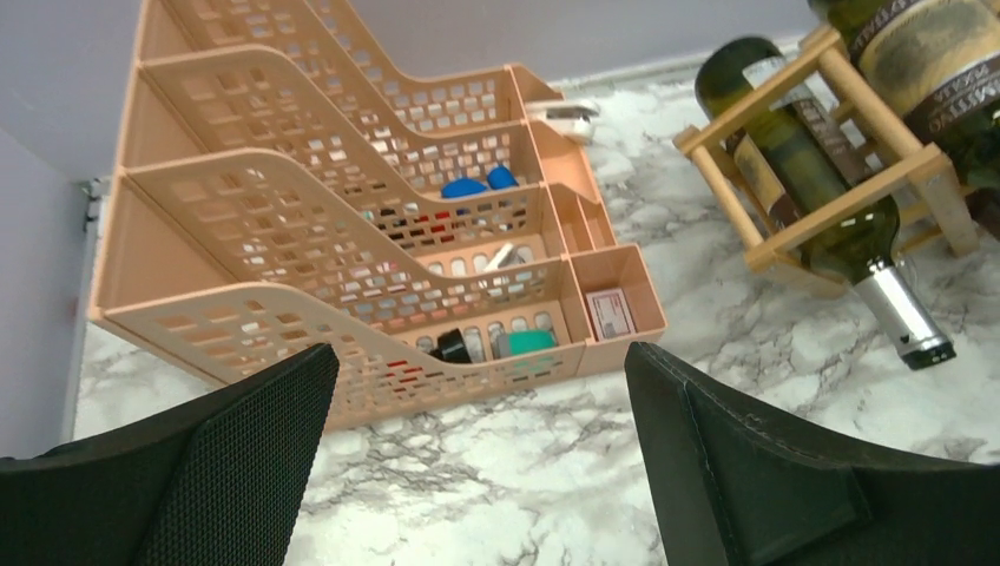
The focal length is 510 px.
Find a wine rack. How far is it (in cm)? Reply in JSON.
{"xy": [918, 171], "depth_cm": 30.3}
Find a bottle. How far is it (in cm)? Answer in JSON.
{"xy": [793, 152], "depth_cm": 37.8}
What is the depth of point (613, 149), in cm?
60.6
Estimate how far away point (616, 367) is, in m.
0.475
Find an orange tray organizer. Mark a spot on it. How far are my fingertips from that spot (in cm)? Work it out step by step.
Where the fingertips would meet: pixel (479, 354), depth ≈ 14.9 cm
Orange tray organizer: pixel (258, 264), depth ≈ 35.6 cm
Forward = object depth − fingertip depth = 35.6 − 14.9 = 20.7 cm
Right of the fingertips ≈ -16.5 cm
Down from the fingertips ≈ -3.6 cm
Total distance = √(forward² + right² + down²) = √(20.7² + (-16.5)² + (-3.6)²) = 26.7 cm
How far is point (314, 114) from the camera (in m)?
0.353
